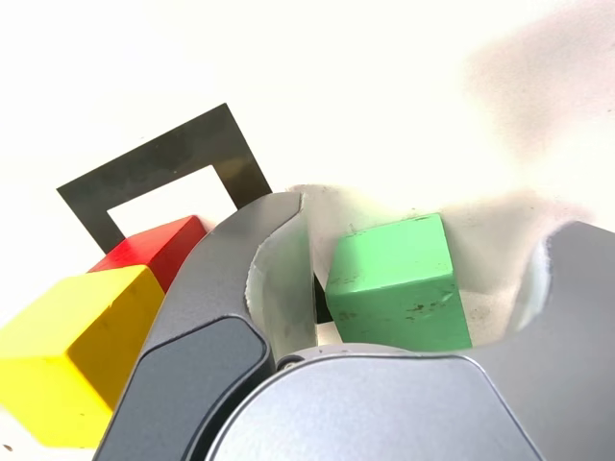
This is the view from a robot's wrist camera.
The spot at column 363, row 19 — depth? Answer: 11.4cm.
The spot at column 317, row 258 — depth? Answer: 16.1cm.
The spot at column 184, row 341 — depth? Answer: 7.0cm.
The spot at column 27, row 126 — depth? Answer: 15.9cm.
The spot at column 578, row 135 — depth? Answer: 11.7cm.
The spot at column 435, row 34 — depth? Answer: 11.2cm.
